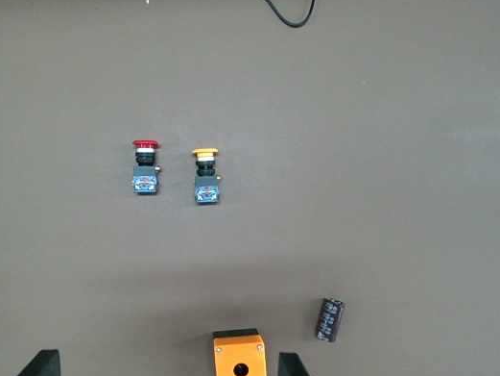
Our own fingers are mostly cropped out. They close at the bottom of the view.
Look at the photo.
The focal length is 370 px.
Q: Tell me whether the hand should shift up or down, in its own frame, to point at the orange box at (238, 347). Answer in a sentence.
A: Go down.
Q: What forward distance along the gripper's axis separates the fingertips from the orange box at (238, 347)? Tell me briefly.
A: Around 34.9 cm to go.
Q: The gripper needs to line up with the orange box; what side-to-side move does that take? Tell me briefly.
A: Should be 7.3 cm to the right.
